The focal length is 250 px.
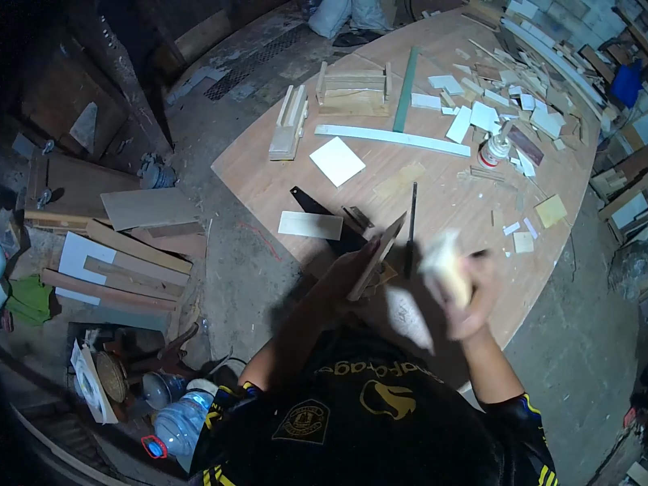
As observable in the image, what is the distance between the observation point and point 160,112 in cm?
196.1

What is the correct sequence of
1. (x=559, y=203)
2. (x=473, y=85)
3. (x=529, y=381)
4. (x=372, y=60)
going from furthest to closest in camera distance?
(x=529, y=381) → (x=372, y=60) → (x=473, y=85) → (x=559, y=203)

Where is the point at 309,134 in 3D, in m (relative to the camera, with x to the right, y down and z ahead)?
(-0.060, -0.378, 0.815)

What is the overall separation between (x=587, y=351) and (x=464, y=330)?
8.203 feet

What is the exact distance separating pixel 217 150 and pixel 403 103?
159.5 cm

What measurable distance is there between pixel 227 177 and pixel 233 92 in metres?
1.659

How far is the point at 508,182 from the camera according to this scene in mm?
684

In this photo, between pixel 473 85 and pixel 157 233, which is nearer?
pixel 473 85

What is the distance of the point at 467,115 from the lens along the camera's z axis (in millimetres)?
742

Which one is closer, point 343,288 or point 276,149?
point 343,288

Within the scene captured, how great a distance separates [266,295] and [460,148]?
4.272 ft

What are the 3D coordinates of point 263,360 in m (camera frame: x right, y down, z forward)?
(-0.102, 0.183, 0.357)

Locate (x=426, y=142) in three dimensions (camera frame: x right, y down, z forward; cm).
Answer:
(33.8, -34.9, 75.2)

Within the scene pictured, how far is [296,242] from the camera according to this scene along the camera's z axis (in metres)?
0.762

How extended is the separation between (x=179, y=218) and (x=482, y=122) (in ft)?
6.296

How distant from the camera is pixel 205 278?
1.601 m

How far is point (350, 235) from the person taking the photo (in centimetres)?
74.5

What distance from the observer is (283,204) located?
0.795 meters

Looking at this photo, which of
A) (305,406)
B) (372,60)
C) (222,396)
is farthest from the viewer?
(372,60)

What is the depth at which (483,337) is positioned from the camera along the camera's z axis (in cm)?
28.0

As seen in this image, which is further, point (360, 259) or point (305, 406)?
point (360, 259)

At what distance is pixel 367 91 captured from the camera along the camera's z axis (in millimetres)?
823

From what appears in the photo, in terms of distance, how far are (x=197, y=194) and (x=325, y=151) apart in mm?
1451
